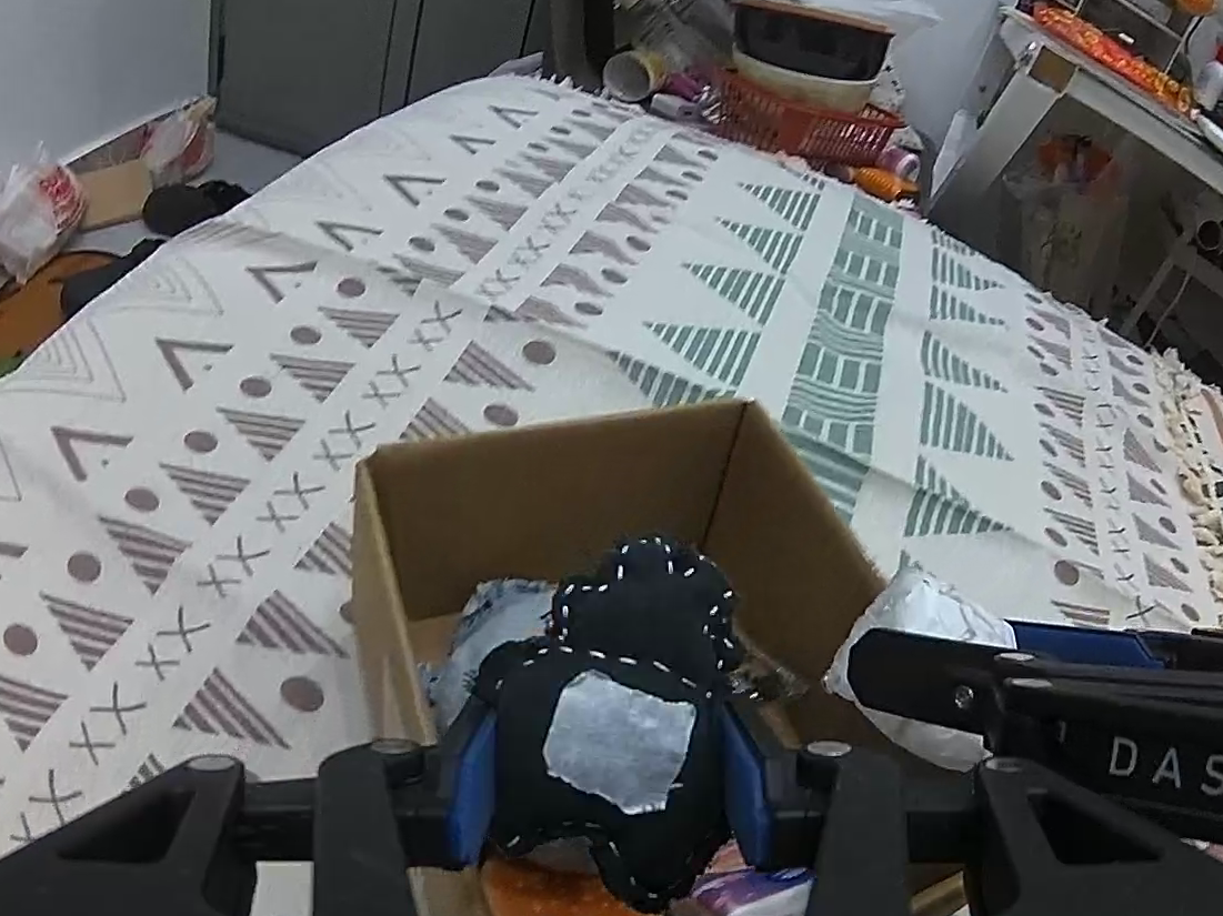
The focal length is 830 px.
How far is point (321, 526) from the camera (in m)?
0.358
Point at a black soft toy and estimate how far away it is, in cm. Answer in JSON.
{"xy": [611, 738], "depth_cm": 13.2}
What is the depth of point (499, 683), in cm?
13.8
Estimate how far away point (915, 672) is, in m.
0.153
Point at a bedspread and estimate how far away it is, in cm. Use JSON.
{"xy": [99, 583], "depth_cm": 31.0}
